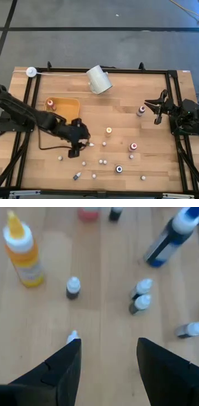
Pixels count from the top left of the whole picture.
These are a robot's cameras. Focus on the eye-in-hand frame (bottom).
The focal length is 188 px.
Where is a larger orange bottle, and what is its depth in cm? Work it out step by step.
Pixel: (24, 254)
Opposite edges: (8, 255), (36, 242)
Size in the image = √((36 - 8)² + (255 - 242)²) = 31 px
Actual size ≈ 3.4 cm
Distance = focal length · actual size / size in the image = 188 · 3.4 / 31 = 20.6 cm
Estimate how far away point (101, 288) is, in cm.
29.7
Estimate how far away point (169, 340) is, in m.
0.29
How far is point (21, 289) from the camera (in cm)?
27.8
